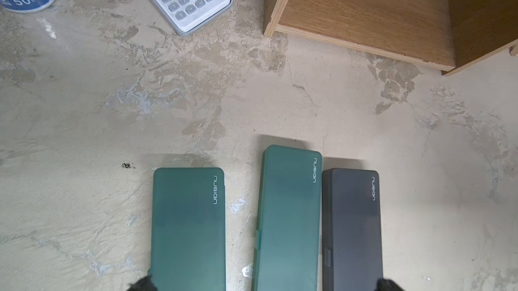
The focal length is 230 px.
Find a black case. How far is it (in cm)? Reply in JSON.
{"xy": [352, 250], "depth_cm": 26.3}
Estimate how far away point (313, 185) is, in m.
0.26
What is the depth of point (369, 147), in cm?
31.7
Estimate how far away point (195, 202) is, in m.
0.22
